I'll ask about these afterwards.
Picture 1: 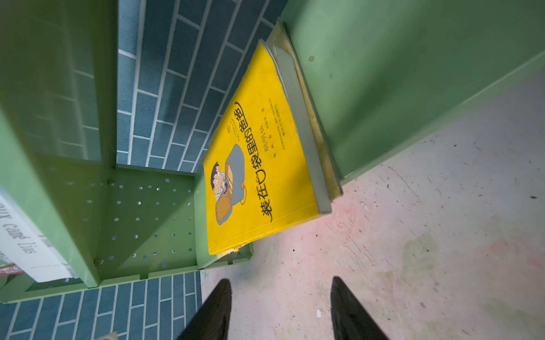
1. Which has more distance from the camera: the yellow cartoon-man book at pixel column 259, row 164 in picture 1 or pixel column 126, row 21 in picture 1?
Pixel column 126, row 21 in picture 1
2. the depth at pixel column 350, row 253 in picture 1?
About 0.259 m
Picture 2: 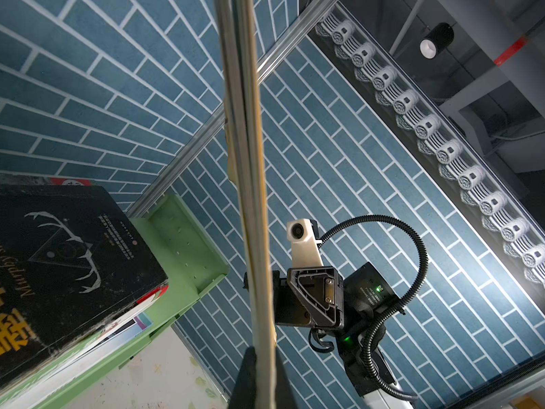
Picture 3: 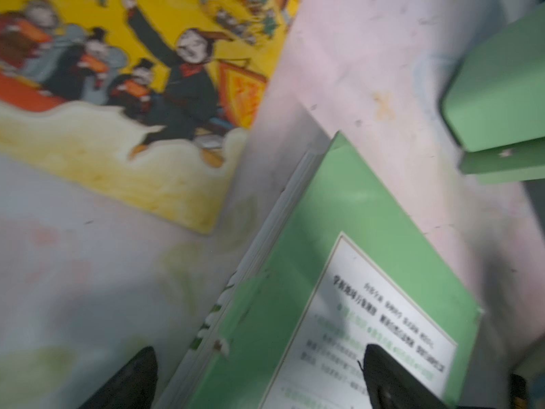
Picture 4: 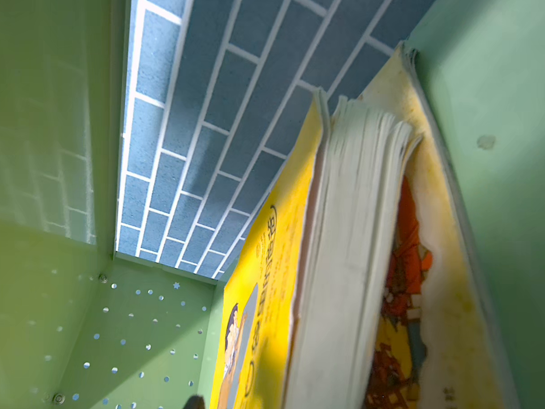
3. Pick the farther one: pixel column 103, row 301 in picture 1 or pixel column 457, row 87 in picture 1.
Pixel column 103, row 301 in picture 1
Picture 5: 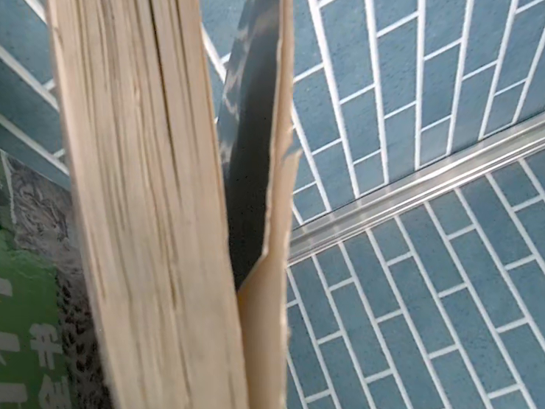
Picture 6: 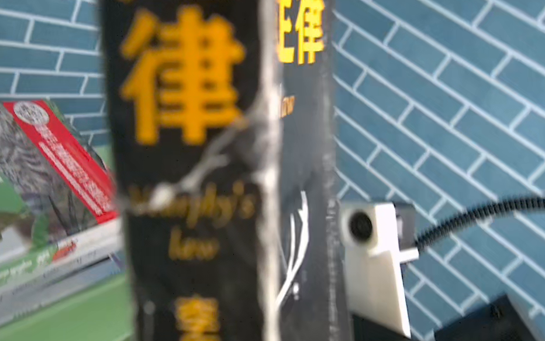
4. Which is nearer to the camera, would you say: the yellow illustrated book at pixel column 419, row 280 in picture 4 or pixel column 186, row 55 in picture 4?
The yellow illustrated book at pixel column 419, row 280 in picture 4
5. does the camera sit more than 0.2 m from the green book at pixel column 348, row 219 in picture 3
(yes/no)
No
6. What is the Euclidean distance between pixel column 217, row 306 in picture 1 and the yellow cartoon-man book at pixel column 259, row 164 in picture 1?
About 0.124 m
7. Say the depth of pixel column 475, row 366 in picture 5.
About 0.623 m
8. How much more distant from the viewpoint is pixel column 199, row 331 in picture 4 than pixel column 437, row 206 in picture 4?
About 0.281 m
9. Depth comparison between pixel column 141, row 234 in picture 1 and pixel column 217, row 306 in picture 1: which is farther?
Pixel column 141, row 234 in picture 1
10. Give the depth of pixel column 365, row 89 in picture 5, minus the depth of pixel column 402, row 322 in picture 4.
0.409 m
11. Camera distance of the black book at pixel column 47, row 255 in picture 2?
About 0.191 m
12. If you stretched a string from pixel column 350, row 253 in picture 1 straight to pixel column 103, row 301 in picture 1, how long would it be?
About 0.780 m
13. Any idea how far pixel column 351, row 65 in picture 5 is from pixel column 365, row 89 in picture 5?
About 0.045 m
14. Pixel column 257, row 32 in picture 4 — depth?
About 0.321 m
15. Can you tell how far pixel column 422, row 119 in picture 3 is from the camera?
About 0.191 m
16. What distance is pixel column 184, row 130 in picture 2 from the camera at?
About 0.641 m
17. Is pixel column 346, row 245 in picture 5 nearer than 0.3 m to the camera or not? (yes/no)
No
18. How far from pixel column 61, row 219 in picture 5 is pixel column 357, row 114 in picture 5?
About 0.394 m
